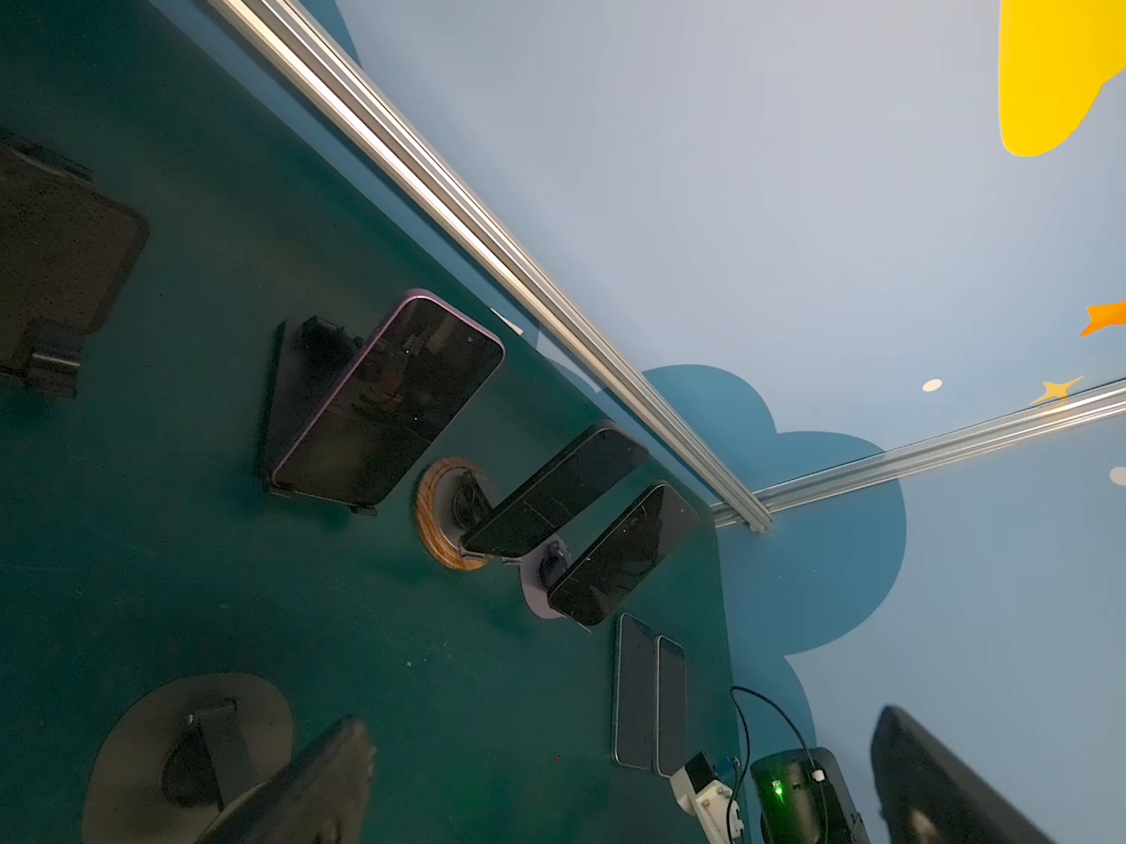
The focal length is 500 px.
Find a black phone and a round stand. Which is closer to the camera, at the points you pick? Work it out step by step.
Black phone: pixel (604, 452), depth ~ 35.4 cm
Round stand: pixel (435, 502), depth ~ 40.0 cm
Compare the depths: 35.4 < 40.0
Closer: black phone
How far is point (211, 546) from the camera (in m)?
0.276
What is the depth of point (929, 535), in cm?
79.8
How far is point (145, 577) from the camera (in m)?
0.250
